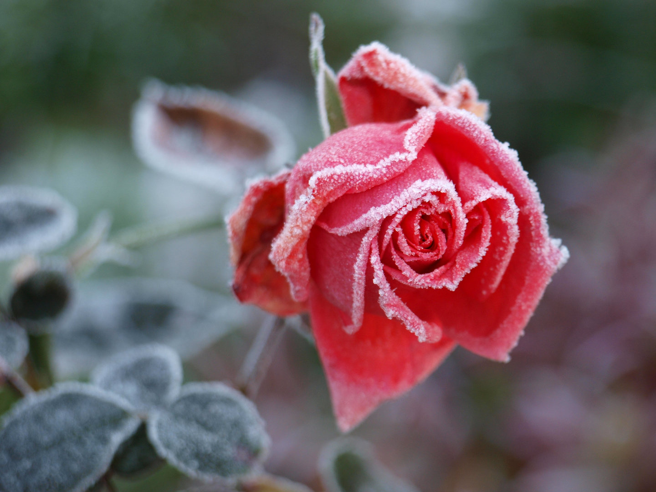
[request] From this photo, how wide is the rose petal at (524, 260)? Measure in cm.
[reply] Somewhere near 4.5 cm.
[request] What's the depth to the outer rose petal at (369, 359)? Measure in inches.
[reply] The depth is 7.0 in.
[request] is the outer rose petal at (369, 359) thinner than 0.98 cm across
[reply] no
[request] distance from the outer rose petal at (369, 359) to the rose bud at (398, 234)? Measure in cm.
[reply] ~3.2 cm
